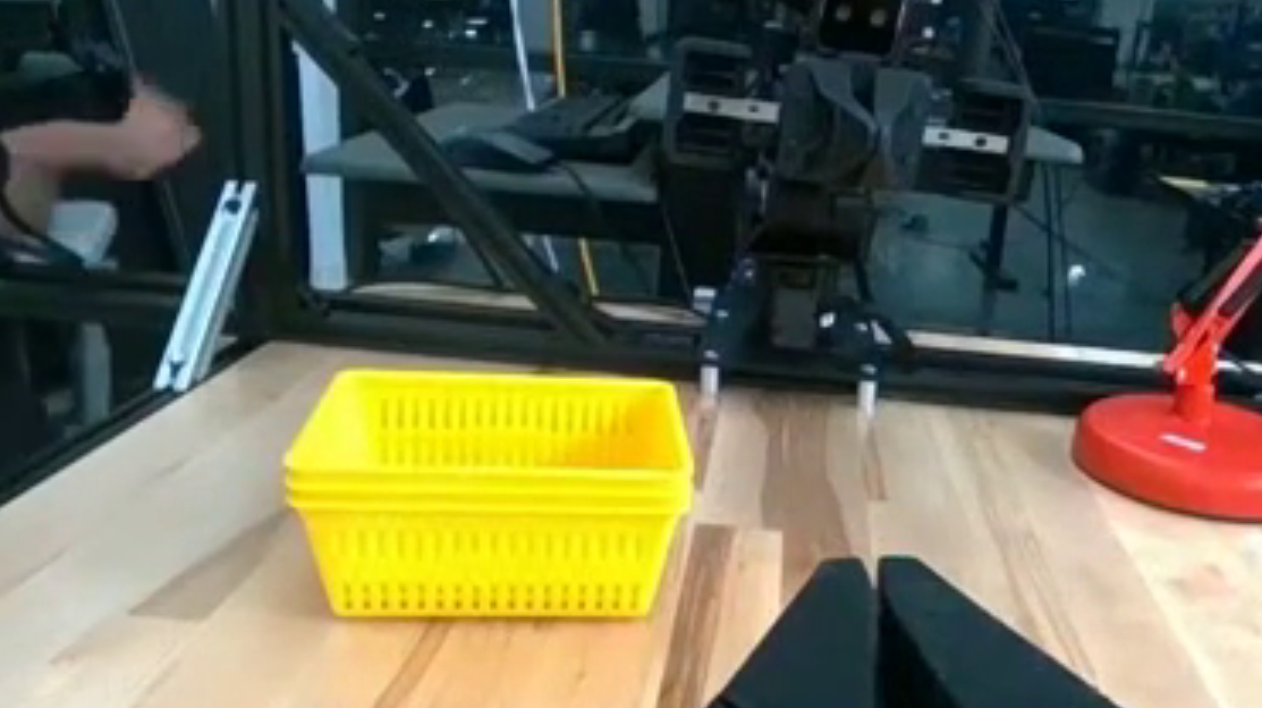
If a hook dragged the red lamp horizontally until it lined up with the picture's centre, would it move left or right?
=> left
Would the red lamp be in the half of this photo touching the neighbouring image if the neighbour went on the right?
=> yes
